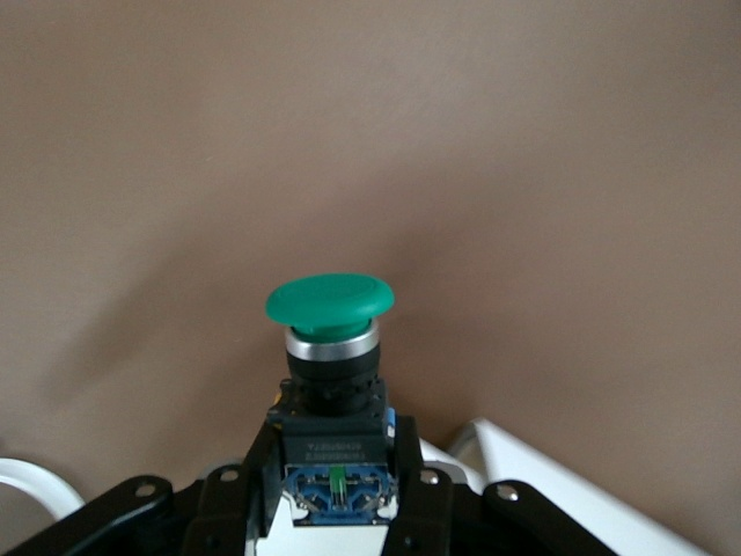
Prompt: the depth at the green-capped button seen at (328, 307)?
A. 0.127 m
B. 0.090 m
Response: A.

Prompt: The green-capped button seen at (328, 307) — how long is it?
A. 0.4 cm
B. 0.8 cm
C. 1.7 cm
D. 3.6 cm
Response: D.

